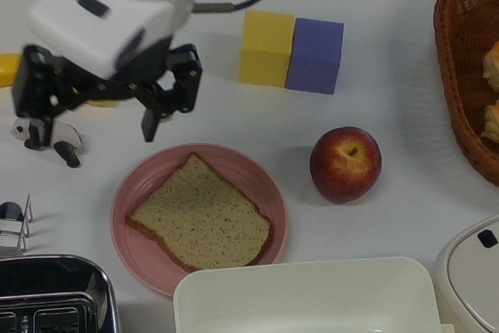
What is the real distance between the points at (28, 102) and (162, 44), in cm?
12.4
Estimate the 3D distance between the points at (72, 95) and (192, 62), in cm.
10.0
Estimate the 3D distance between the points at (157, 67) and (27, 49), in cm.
10.0
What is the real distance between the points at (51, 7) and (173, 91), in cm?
19.8
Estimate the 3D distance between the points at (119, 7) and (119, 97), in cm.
14.9
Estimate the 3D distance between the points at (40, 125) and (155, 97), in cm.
9.9
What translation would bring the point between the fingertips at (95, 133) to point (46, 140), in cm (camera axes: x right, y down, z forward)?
-3.8, 1.1, -2.8
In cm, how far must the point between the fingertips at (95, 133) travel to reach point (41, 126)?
5.6
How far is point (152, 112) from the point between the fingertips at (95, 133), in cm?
5.6
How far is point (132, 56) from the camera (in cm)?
59.0
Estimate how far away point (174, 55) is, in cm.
66.0
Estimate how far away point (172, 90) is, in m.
0.705
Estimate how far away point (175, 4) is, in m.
0.548
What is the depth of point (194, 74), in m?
0.666
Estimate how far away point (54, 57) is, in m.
0.624
